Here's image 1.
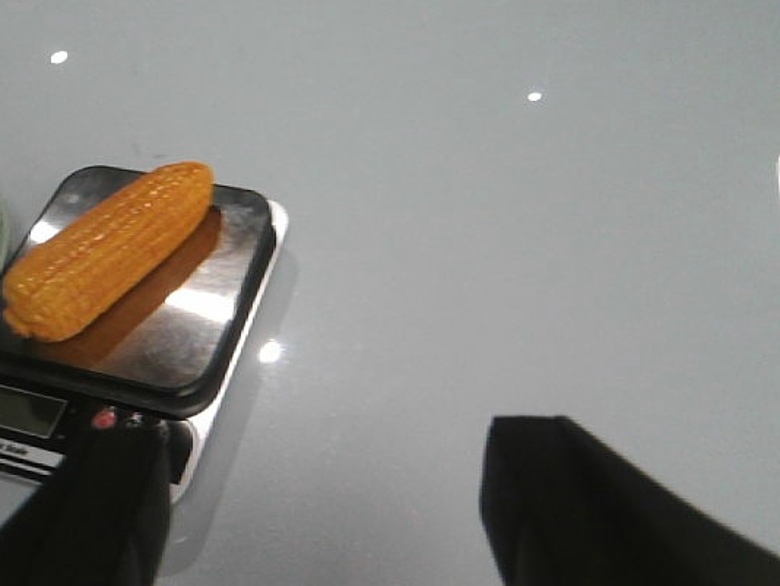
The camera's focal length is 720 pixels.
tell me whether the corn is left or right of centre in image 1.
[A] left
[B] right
A
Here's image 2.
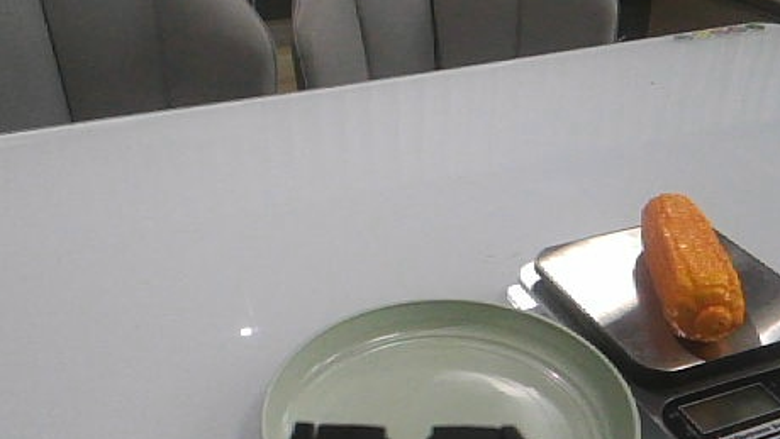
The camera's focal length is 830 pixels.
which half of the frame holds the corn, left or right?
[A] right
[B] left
A
